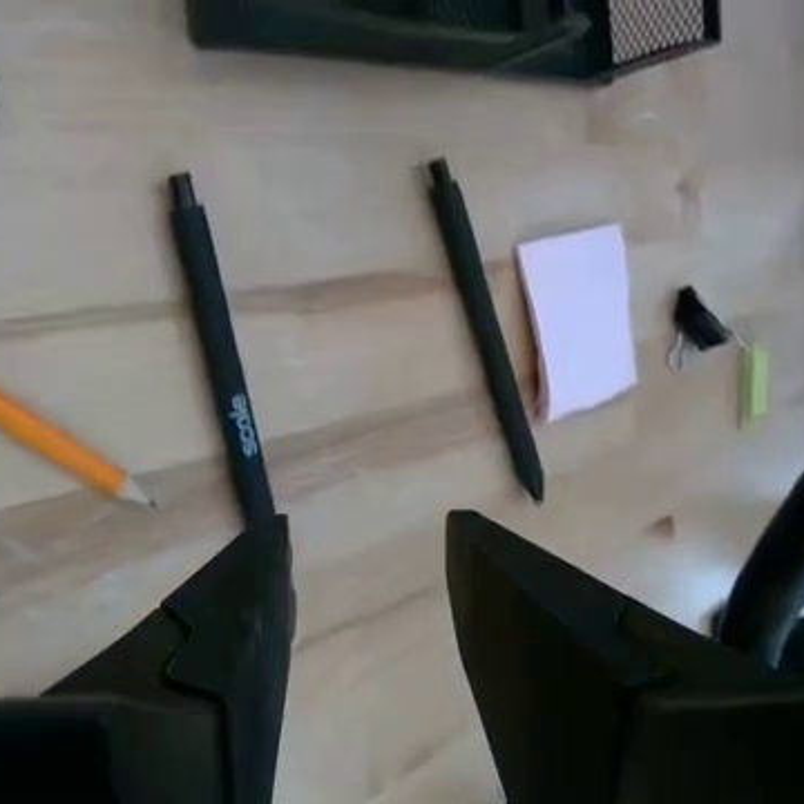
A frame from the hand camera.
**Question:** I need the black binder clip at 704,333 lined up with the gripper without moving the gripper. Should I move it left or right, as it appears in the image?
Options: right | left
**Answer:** left

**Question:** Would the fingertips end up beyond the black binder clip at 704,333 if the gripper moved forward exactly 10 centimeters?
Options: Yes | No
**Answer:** No

